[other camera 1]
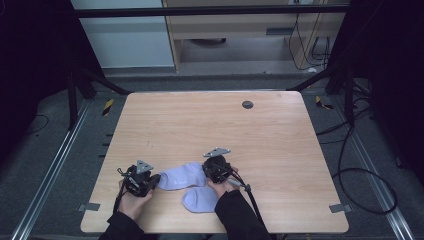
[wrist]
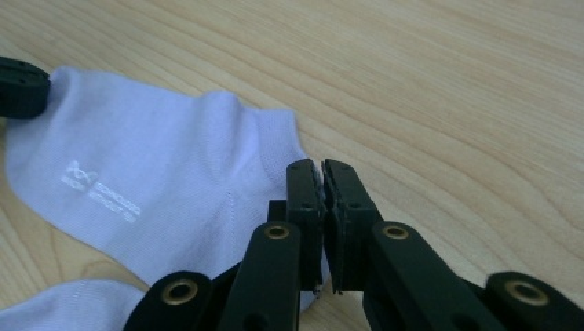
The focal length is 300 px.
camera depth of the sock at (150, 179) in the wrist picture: 14 centimetres.
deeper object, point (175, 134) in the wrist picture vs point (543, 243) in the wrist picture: Point (175, 134) in the wrist picture.
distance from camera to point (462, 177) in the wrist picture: 12 centimetres.
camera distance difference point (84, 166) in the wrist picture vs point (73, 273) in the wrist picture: 2 centimetres.
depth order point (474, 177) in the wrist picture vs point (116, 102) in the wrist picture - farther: Point (116, 102) in the wrist picture.
